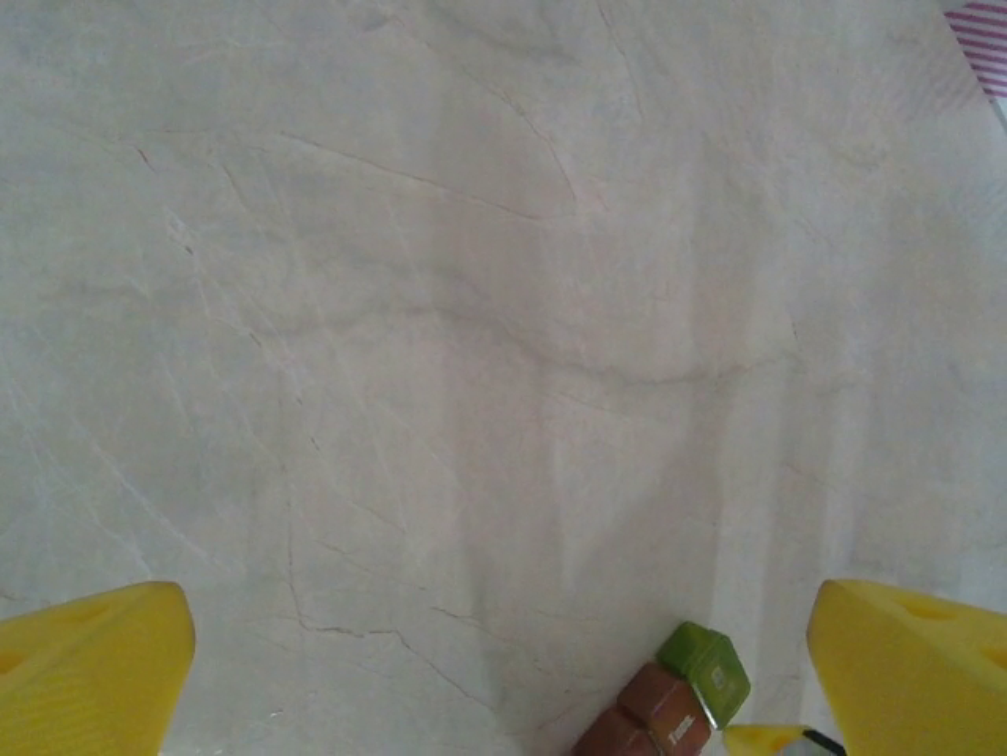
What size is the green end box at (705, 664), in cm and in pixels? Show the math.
Actual size: about 4.5 cm
Endpoints: (676, 631), (740, 703)
Apparent size = sqrt((740 - 676)^2 + (703 - 631)^2) = 96 px
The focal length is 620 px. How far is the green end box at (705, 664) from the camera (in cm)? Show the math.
Depth = focal length * actual size / apparent size = 620 * 4.5 / 96 = 29.1 cm
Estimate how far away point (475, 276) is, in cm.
23.3
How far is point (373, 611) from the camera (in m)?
0.219
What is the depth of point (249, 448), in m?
0.194
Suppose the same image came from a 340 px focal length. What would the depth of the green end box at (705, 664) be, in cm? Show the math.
Depth = focal length * actual size / apparent size = 340 * 4.5 / 96 = 15.9 cm
